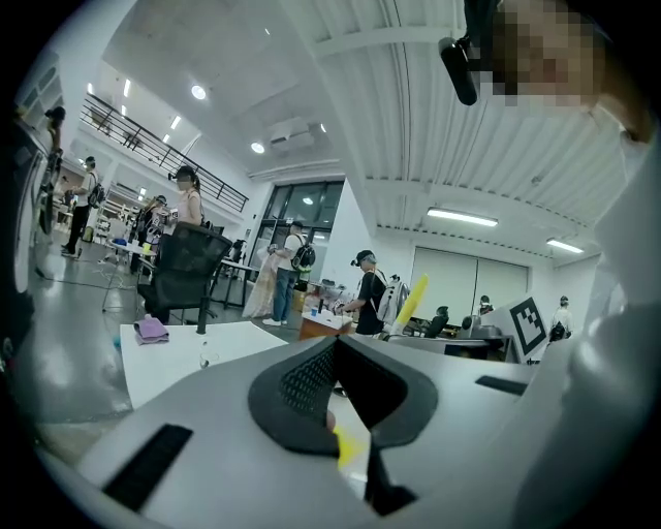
**Question:** Say which is nearer to the lens: the spot at 290,245 or the cup at pixel 208,354.
**Answer:** cup at pixel 208,354

**Question:** Compute the depth of the spot at 443,278 in camera coordinates. Use metres. Just the number.
**Answer:** 3.59

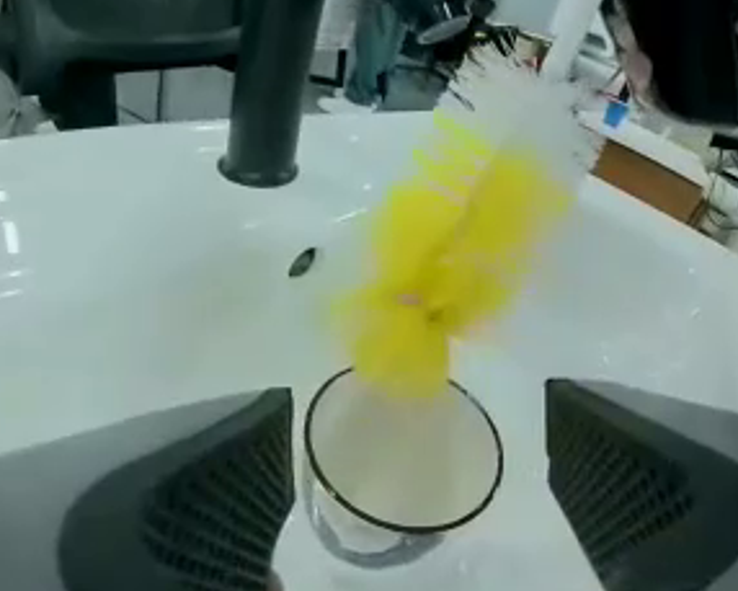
**Question:** Say which is nearer to the lens: the spot at 607,179 or the spot at 700,184.
**Answer:** spot at 700,184

**Question:** Compute the depth of the spot at 334,104 in camera coordinates. Use metres. Just the number.
**Answer:** 1.91

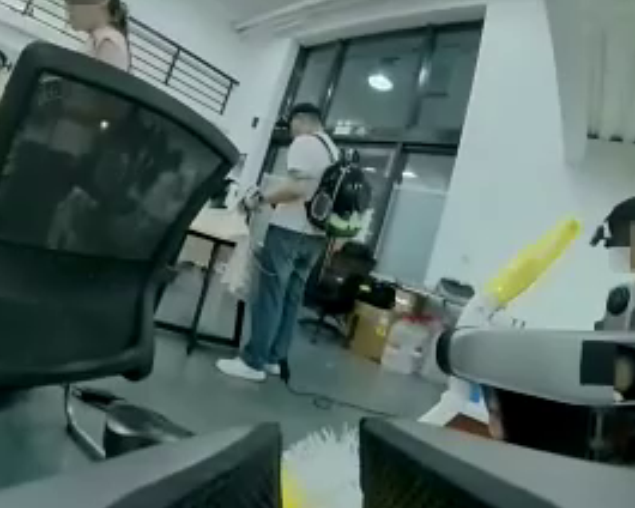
**Question:** Say which is nearer to the lens: the spot at 291,238 or the spot at 564,109.
**Answer:** spot at 291,238

**Question:** Compute the depth of the spot at 99,281 in camera coordinates. Use metres. Just the number.
**Answer:** 0.69

